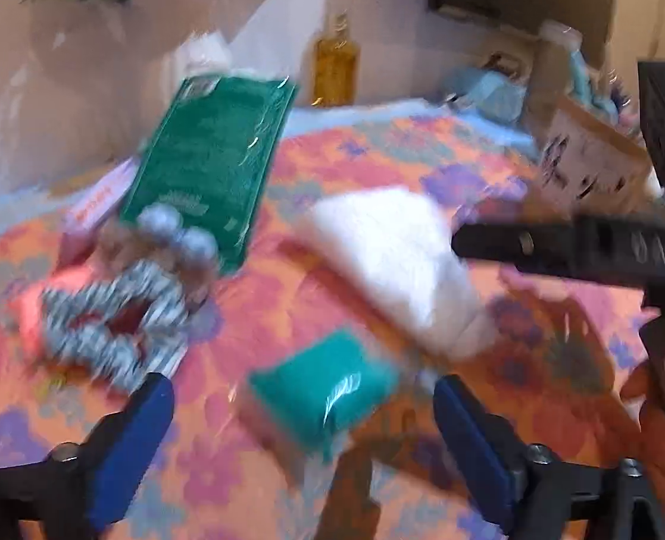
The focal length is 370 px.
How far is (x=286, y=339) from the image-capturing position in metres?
0.182

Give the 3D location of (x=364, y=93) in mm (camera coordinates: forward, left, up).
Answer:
(506, -52, 266)

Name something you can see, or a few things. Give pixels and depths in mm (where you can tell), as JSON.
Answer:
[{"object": "green flat packet", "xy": [209, 179], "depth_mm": 210}, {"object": "teal soft packet", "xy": [321, 398]}, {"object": "checked scrunchie", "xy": [114, 320], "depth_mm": 148}]

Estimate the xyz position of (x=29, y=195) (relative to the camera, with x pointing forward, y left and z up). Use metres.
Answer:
(0.258, 0.289, 0.075)

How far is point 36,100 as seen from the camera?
0.243 meters

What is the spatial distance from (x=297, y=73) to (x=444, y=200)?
0.268 meters

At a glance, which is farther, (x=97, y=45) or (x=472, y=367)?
(x=97, y=45)

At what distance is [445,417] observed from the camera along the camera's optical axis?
0.098m

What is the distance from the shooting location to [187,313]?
182mm

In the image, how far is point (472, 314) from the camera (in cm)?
17.9

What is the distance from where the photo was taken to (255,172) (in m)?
0.210

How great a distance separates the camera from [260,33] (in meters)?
0.356

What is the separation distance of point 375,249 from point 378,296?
0.025 meters

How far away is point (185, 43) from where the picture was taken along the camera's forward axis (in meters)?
0.224

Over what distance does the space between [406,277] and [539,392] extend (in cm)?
10.1

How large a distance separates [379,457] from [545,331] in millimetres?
138

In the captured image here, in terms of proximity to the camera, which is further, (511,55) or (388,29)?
(511,55)

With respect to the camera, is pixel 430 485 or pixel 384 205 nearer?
pixel 430 485
